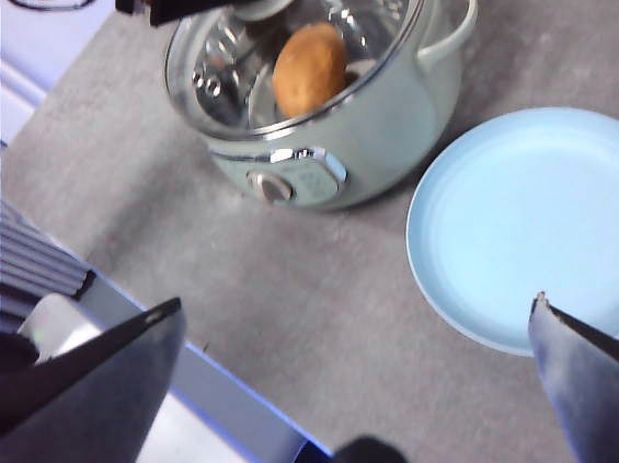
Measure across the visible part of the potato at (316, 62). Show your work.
Physical size ≈ 7.5 cm
Edge pixels: (273, 89), (344, 46)
Size in the image = √((344 - 273)² + (89 - 46)²) = 83 px
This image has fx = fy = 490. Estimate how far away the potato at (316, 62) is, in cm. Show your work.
Distance from the camera = focal length × physical size / size in the image = 490 × 7.5 / 83 = 44.3 cm
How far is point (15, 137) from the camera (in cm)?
75.5
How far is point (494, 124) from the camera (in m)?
0.423
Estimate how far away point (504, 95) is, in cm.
46.0
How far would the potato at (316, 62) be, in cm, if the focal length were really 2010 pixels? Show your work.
Distance from the camera = focal length × physical size / size in the image = 2010 × 7.5 / 83 = 181.6 cm
